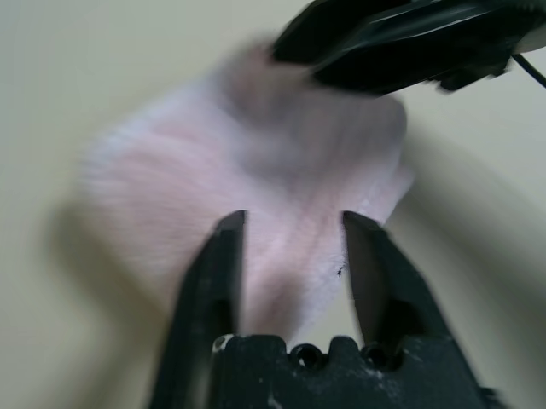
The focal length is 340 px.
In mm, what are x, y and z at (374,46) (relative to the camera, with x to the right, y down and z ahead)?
(41, -64, 134)

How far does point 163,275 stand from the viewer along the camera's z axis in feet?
0.489

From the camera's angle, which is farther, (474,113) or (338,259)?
(474,113)

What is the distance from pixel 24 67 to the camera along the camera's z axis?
0.209 meters

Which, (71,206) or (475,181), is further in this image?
(475,181)

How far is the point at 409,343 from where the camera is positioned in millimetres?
68

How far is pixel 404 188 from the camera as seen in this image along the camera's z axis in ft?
0.730

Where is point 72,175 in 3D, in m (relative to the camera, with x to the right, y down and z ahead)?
(-0.108, -0.017, 0.181)

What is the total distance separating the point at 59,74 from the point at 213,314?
0.212 m

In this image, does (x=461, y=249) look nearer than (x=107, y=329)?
No

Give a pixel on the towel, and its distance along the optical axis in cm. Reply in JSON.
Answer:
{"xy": [256, 162], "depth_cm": 19.2}

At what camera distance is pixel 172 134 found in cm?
18.0

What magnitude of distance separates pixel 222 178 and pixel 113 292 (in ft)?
0.245

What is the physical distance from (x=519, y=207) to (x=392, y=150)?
0.370ft

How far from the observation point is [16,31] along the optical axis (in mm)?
223

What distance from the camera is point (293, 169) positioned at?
0.198 m

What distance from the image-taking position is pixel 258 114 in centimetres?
20.8

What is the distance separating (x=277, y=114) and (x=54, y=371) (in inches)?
6.75
